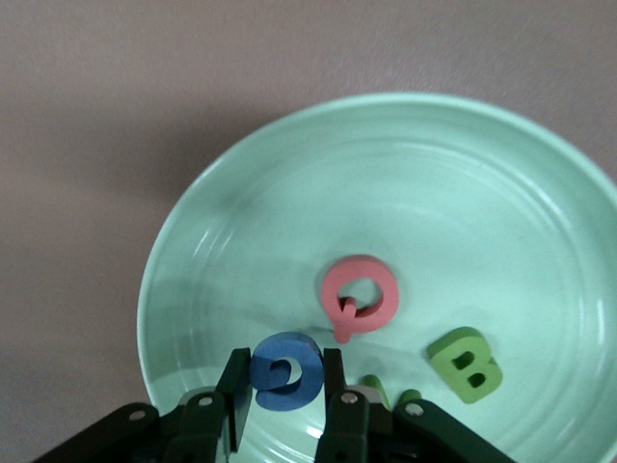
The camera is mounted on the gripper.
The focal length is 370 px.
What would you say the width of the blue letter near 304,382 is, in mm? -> Around 29 millimeters across.
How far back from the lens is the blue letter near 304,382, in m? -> Approximately 0.147 meters.
